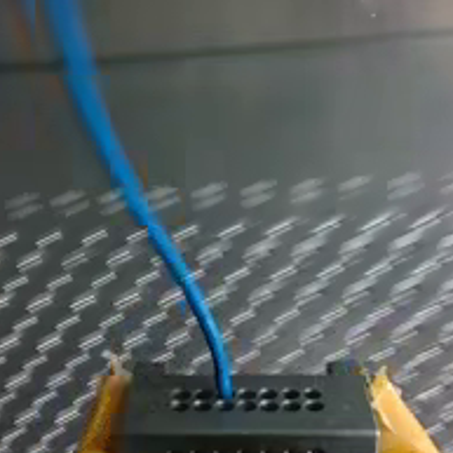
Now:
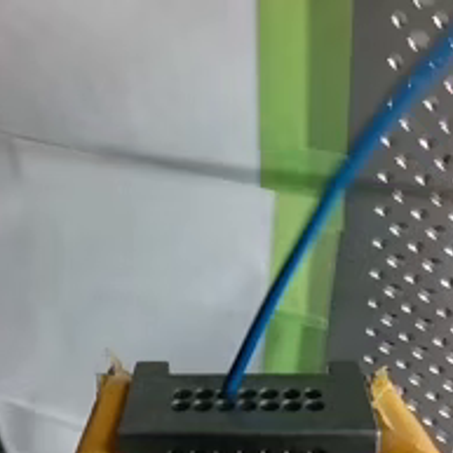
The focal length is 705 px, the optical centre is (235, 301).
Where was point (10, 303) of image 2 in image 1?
out of view
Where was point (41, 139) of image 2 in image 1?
out of view
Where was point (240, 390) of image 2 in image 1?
on the gripper
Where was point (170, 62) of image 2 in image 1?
out of view
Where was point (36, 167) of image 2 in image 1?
out of view
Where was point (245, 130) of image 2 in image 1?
out of view
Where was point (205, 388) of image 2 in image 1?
on the gripper
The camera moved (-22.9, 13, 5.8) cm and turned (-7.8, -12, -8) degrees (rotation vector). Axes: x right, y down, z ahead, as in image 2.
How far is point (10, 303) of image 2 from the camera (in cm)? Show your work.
In image 1: out of view, so can't triangulate
Depth ≈ 54.1 cm
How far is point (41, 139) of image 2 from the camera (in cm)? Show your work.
In image 1: out of view, so can't triangulate
Depth ≈ 45.6 cm
